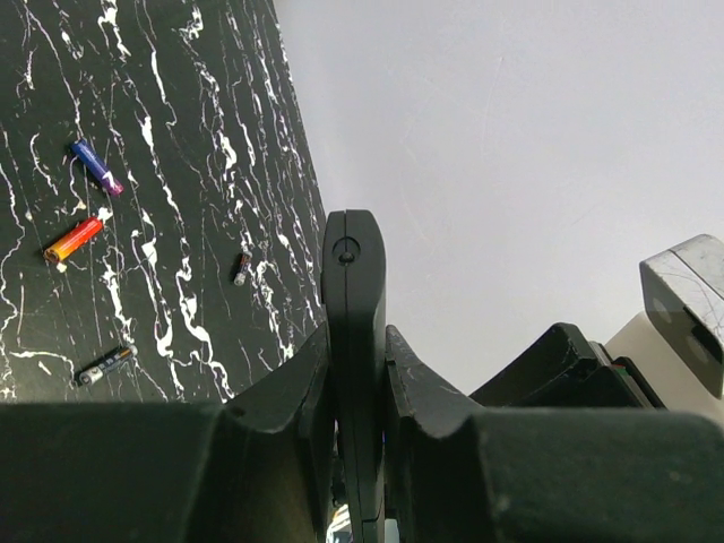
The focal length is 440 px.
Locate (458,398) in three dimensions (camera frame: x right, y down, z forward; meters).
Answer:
(0.018, 0.024, 0.085)

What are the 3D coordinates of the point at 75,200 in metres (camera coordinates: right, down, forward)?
(-0.199, -0.052, 0.301)

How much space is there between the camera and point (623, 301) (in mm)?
735

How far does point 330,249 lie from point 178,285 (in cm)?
33.1

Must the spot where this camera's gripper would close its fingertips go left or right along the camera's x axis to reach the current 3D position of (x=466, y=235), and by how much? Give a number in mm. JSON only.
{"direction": "right", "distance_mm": 183}

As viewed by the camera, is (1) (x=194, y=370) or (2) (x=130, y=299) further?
(1) (x=194, y=370)

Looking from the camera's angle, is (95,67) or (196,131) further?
(196,131)

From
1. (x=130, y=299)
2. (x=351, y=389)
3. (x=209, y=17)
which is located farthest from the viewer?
(x=209, y=17)

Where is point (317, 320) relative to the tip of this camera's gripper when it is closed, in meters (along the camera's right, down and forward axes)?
(-0.066, 0.047, 0.500)

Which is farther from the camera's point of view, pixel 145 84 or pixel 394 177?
pixel 394 177

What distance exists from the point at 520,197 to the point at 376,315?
71.8cm

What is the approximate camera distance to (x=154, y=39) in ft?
1.349

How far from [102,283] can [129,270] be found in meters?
0.027

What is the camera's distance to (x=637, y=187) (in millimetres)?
693

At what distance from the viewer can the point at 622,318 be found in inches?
29.14

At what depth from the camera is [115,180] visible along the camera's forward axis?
0.328 meters

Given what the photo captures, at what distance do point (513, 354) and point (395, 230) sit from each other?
31.2 cm

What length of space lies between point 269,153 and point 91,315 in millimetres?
364

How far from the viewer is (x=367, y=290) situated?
89 millimetres

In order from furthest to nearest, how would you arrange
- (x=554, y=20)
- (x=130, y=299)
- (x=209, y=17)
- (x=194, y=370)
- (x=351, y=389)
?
1. (x=554, y=20)
2. (x=209, y=17)
3. (x=194, y=370)
4. (x=130, y=299)
5. (x=351, y=389)

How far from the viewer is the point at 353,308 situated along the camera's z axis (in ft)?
0.287

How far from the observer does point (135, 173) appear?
359mm

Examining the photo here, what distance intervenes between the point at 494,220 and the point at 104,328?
625mm

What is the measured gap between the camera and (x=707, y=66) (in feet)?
2.084

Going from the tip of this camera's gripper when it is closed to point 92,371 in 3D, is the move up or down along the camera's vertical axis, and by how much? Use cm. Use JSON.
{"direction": "down", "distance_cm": 4.3}

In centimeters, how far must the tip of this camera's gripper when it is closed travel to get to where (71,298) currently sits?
23.4

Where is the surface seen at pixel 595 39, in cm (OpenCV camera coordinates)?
(35.4, -36.1, 66.5)
